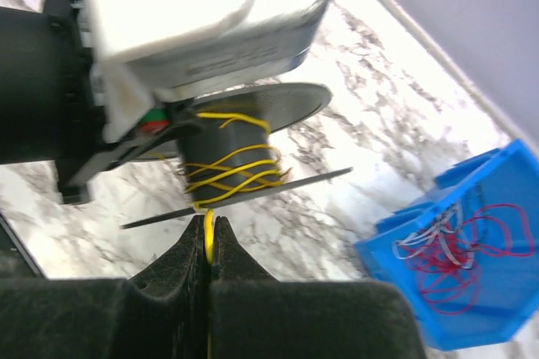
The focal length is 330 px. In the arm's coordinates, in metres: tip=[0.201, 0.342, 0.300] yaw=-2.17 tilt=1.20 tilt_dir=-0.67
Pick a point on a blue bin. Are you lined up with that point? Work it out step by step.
Blue bin: pixel (457, 329)
Spot straight below the gripper: (185, 266)
Gap right in the image ≈ 0.319 m
Gap up in the image ≈ -0.077 m
Image right, in the arm's axes = (cos(yaw), sin(yaw)) = (cos(-2.17), sin(-2.17)) = (-0.564, -0.826)
Image up, in the arm's axes = (-sin(yaw), cos(yaw)) = (0.826, -0.564)
Move = gap right · image right + gap up · image up = 0.319 · (-0.564, -0.826) + (-0.077) · (0.826, -0.564) = (-0.244, -0.220) m
Goal = tip + move = (0.201, 0.342) + (-0.244, -0.220) = (-0.043, 0.122) m
Length of the move = √((-0.244)² + (-0.220)²) = 0.329 m
Lined up (within 0.02 m)? 0.329 ≥ 0.02, so no
